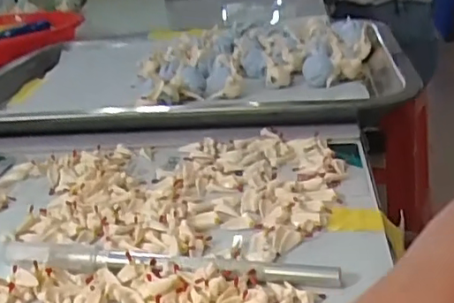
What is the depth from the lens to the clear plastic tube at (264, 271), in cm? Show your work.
Opposite edges: (5, 253), (341, 276)
Real size parallel to the image plane: about 14.2 cm
Size in pixels = sqrt((341 - 5)^2 + (276 - 253)^2) = 337 px
Focal length: about 590 px
Distance = focal length * real size / size in pixels = 590 * 14.2 / 337 = 24.9 cm
